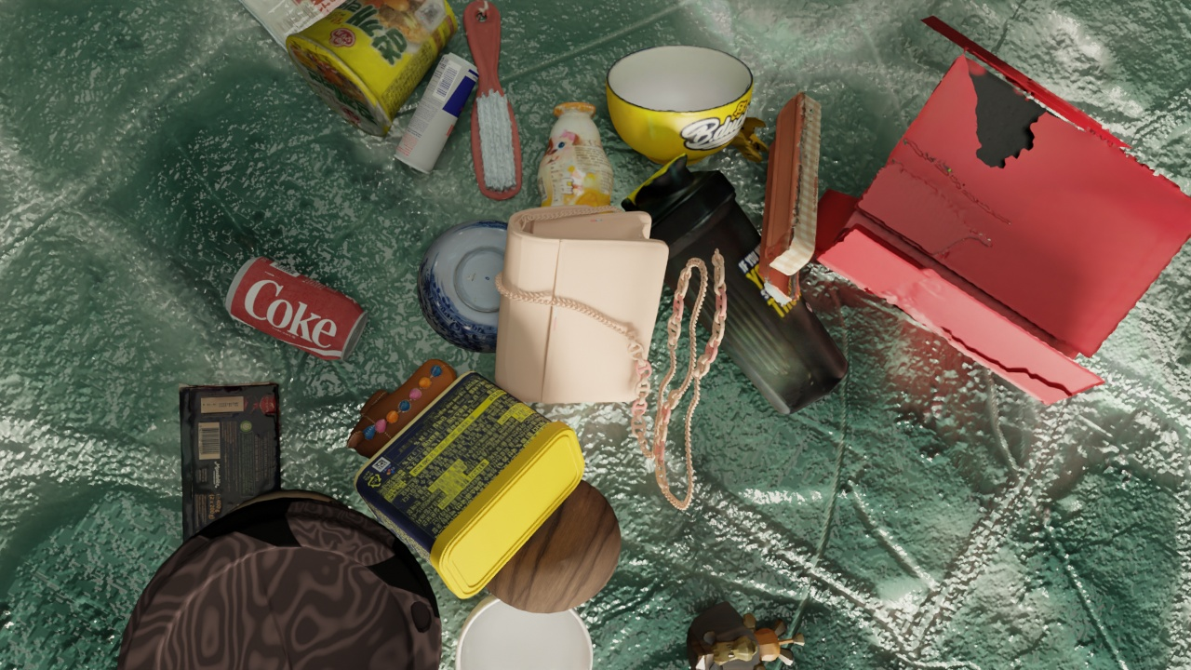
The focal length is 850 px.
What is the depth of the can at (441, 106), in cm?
69.0
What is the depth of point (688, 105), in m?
0.664
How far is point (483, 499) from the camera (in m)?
0.597
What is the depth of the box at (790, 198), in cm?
67.0
